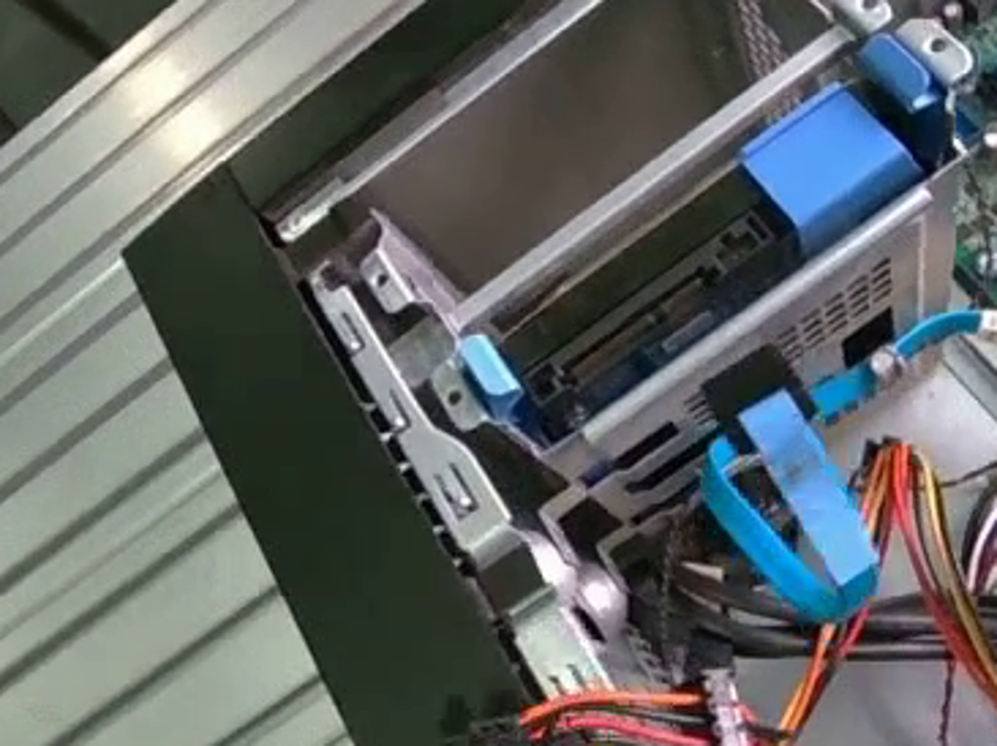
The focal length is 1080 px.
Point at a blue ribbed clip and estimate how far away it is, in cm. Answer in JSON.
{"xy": [829, 159], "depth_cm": 22.5}
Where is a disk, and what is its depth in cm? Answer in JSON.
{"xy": [652, 333], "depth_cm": 23.5}
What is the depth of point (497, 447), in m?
0.246
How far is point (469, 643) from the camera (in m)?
0.208
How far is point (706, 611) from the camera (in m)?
0.290
